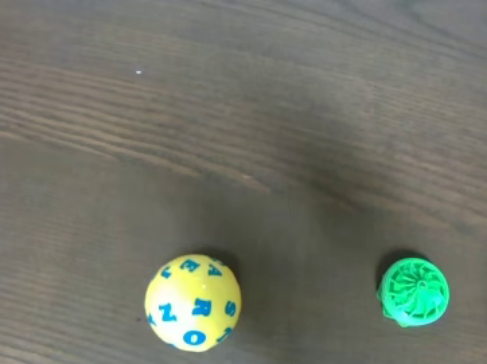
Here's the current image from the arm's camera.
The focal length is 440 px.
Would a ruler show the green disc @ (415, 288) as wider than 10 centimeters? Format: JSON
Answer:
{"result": false}
